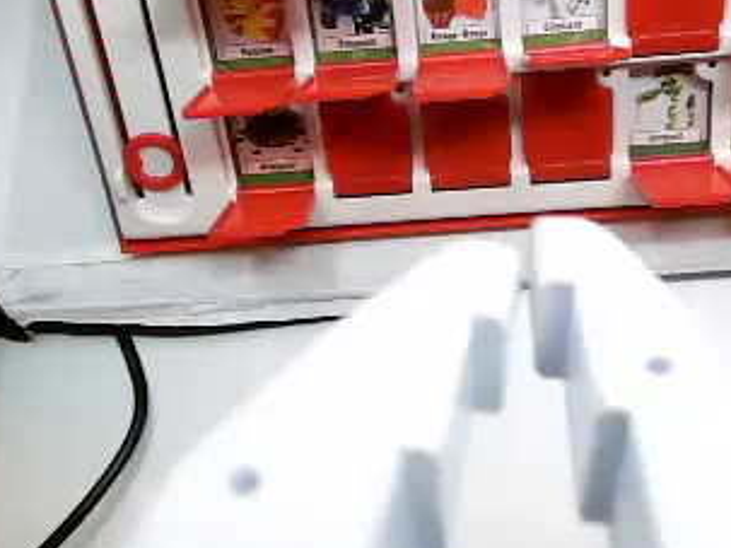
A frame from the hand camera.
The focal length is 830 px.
- Depth estimate for the spot at pixel [686, 211], please. Measure in centimetres.
- Its depth is about 27.0 centimetres.
- Depth check: is the spot at pixel [51, 182] in front of the spot at pixel [720, 63] from the camera's point of view? True or false?
- False.
- depth of the spot at pixel [133, 131]
Measure in centimetres.
- Somewhere near 27.1 centimetres.
- Estimate how far the spot at pixel [155, 447] lies from the spot at pixel [51, 182] in the physical scene. Measure in centimetres.
- That's roughly 10.2 centimetres.
- What is the distance between the camera and the spot at pixel [133, 27]? Measure in centimetres.
- About 25.3 centimetres.
- What depth does the camera see the spot at pixel [155, 447] at? Measure in centimetres.
- Somewhere near 29.2 centimetres.
